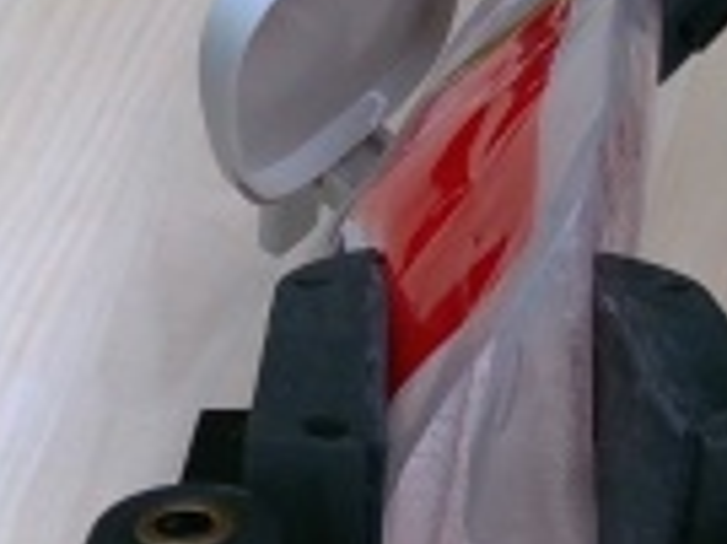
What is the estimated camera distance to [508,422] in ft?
0.325

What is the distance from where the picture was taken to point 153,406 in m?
0.383

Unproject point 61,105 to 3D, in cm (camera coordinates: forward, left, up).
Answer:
(43.4, 10.9, 6.0)

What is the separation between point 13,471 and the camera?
0.372 metres

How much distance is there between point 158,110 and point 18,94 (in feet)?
0.168

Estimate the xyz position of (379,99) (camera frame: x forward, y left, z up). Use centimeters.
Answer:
(30.8, -0.5, 4.4)

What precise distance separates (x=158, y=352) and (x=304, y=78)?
14.8cm

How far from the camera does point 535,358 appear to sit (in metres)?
0.101

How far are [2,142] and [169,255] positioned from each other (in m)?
0.076

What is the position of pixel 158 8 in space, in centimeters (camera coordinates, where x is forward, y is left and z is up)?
(45.6, 7.7, 10.0)

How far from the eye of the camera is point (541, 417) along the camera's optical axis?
0.100 meters

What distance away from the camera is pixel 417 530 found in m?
0.098

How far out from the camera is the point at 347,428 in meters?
0.085

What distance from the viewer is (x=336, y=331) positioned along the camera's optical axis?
0.331ft

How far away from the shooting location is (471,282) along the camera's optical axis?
0.110 m
